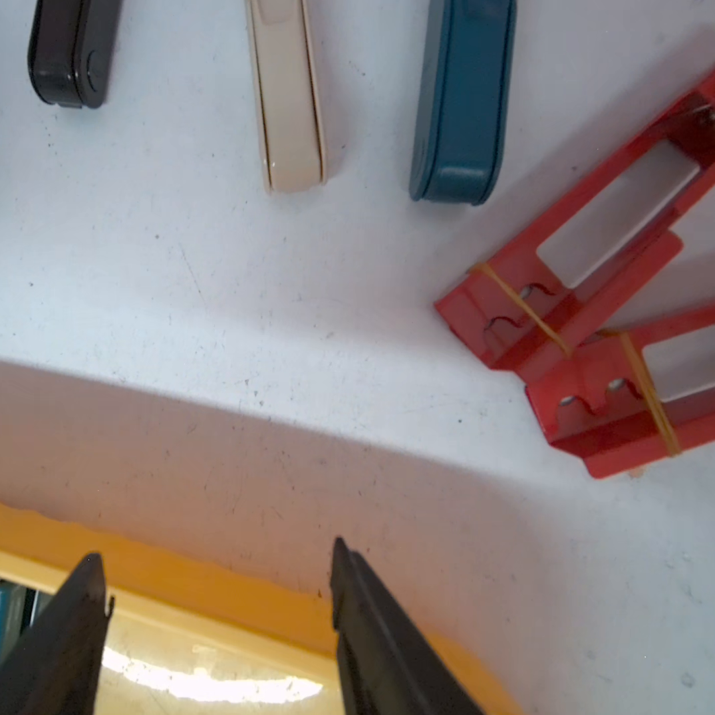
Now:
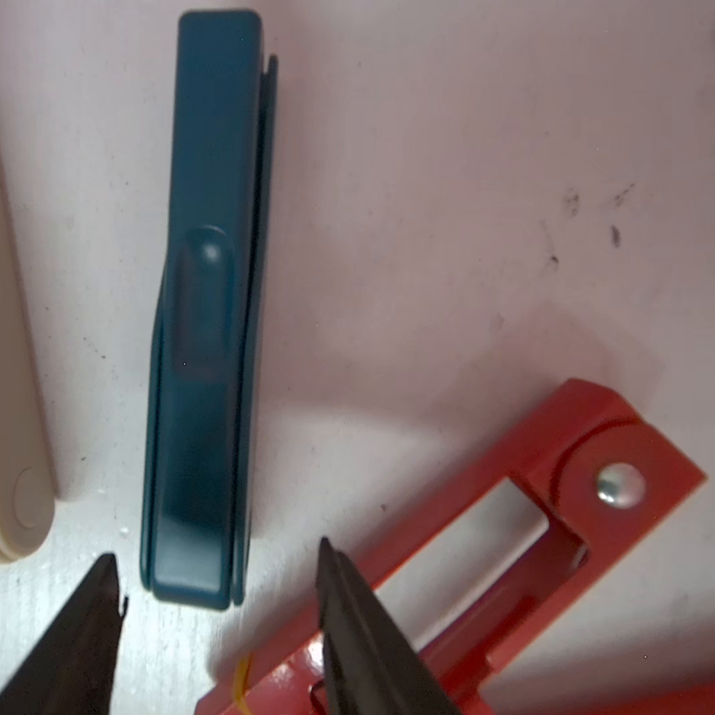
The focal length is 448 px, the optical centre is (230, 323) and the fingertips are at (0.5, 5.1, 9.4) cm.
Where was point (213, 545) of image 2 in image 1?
[487, 136]
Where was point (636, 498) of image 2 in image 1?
out of view
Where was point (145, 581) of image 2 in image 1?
[426, 181]
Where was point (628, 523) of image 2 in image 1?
out of view
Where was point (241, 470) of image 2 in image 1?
[504, 96]
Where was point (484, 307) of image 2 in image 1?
[650, 29]
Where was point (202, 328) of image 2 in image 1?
out of view
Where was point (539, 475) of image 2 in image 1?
[709, 88]
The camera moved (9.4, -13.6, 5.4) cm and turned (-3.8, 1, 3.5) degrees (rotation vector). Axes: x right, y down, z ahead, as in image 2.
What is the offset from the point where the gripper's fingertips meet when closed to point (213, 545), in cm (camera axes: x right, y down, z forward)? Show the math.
Same point in image 1: (487, 136)
Lens distortion: small
With the camera's turn undone = (487, 136) rotated by (3.8, -1, -3.5) degrees = (472, 86)
Disparity in y = 86 - 545 = -459 px
Pixels from centre = 86 - 323 = -237 px
Depth = (focal length * move down - pixels from centre * move ahead) / disparity = (448 * (-13.6) - (-237) * 5.4) / (-459) = (-6092.8 - (-1279.8)) / (-459) = -4813 / (-459) = 10.5 cm
Right of the camera: about -0.4 cm
Down from the camera: about 4.9 cm
Offset = (right, down, depth) - fingertips = (-0.4, 4.9, 10.5) - (0.5, 5.1, 9.4) = (-0.9, -0.2, 1.1) cm
Would the fingertips close on that exact spot? maybe
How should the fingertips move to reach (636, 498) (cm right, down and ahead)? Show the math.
Same point in image 1: out of view, so can't triangulate
Estimated depth: about 10.0 cm
Right of the camera: about 9.1 cm
Down from the camera: about 3.6 cm
Offset = (right, down, depth) - fingertips = (9.1, 3.6, 10.0) - (0.5, 5.1, 9.4) = (8.6, -1.5, 0.6) cm
Would the fingertips close on that exact spot? no
